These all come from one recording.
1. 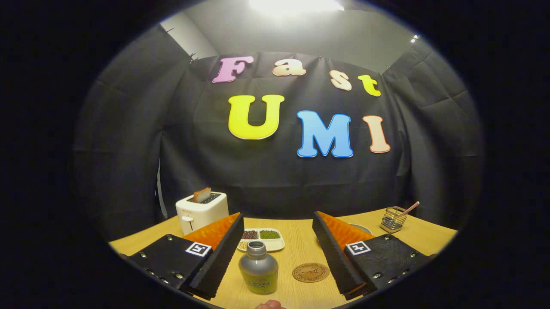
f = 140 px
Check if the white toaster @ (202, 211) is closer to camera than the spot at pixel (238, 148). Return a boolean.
true
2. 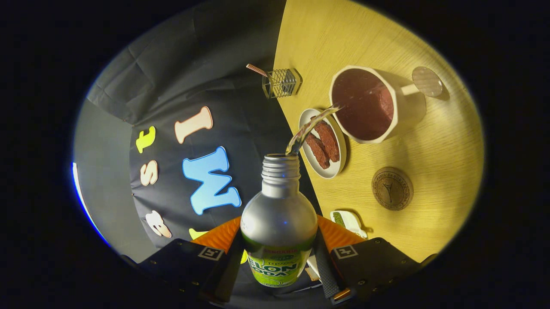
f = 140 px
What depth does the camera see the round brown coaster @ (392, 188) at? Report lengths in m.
0.158 meters
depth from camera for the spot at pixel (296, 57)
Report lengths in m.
0.296 meters
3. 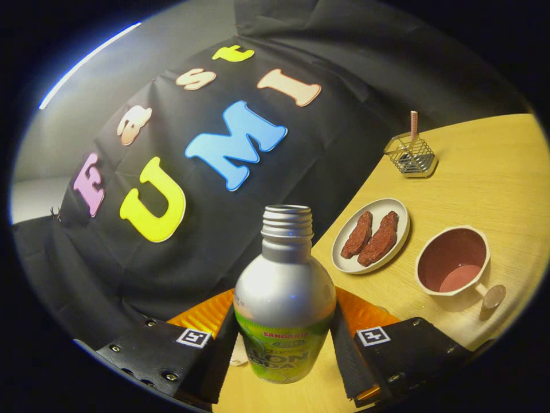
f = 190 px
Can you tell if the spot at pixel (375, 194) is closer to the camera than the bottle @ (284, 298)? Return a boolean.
false
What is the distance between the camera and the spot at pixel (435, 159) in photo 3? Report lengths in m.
0.307 meters
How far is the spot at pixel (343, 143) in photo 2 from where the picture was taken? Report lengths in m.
0.235 meters
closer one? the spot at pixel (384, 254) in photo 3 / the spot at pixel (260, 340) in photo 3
the spot at pixel (260, 340) in photo 3
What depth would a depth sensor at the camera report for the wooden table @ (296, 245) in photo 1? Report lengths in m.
0.329 meters
